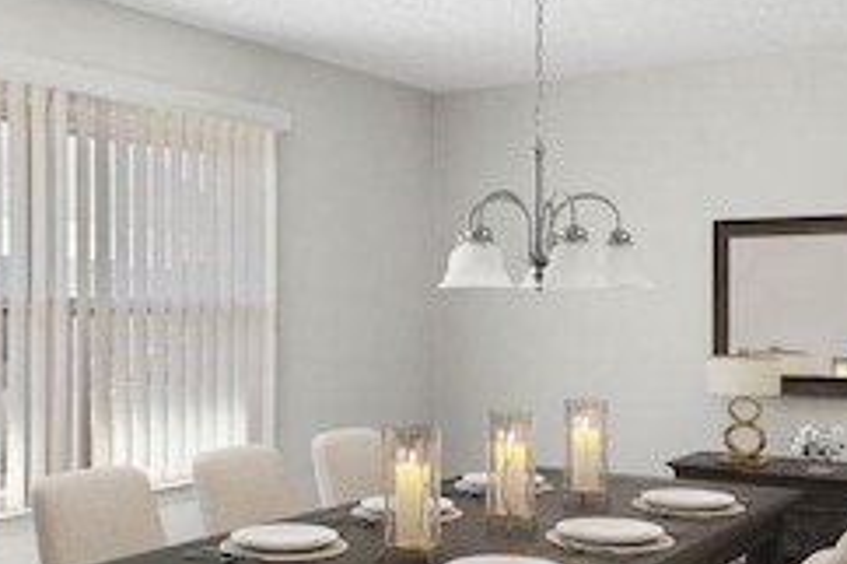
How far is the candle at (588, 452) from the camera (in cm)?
347.9
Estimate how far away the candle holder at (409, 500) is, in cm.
275.9
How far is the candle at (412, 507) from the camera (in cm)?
275.6
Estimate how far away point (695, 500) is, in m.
3.326
